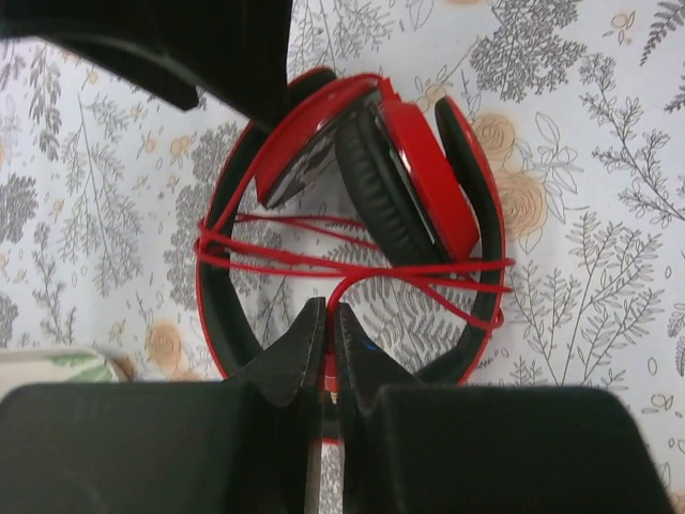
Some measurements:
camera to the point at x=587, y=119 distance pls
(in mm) 225 mm.
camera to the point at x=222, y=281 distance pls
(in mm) 212 mm.
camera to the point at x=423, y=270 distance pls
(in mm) 176 mm.
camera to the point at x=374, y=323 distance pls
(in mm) 249 mm.
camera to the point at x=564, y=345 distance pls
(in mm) 217 mm.
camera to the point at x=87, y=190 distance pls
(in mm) 326 mm.
